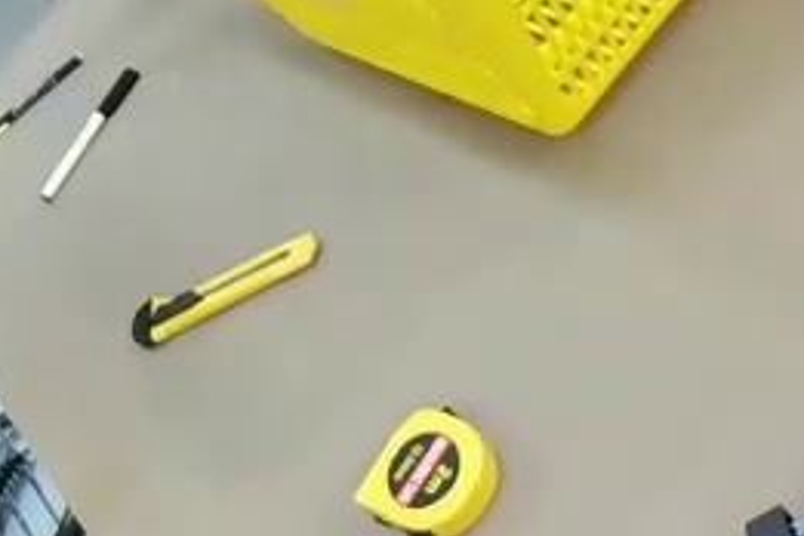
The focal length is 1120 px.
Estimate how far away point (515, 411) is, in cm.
54.3
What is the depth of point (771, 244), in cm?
51.9
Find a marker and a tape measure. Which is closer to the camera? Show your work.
Marker: pixel (127, 81), depth ≈ 92.6 cm
Tape measure: pixel (435, 482), depth ≈ 51.5 cm
Compare the depths: 51.5 < 92.6
Answer: tape measure
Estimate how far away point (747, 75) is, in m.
0.585
